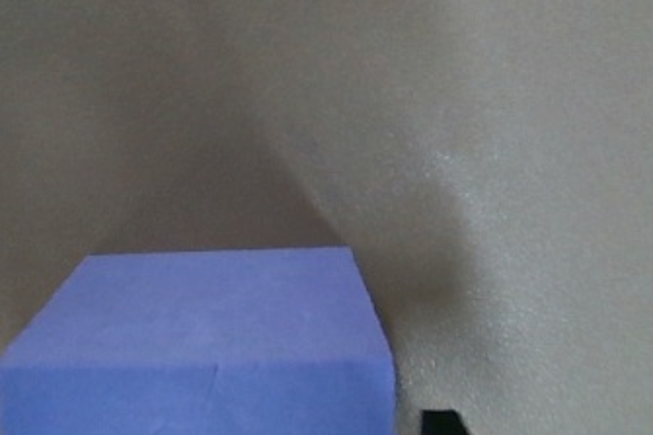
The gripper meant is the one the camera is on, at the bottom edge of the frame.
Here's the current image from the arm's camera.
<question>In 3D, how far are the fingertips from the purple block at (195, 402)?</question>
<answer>~64 mm</answer>
